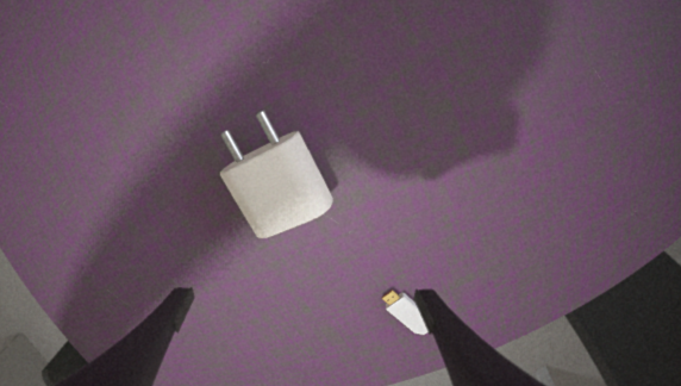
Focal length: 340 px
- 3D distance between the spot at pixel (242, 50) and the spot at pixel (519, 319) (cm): 23.1
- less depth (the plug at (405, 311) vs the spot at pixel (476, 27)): spot at pixel (476, 27)
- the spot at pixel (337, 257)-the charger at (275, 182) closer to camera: charger at (275, 182)
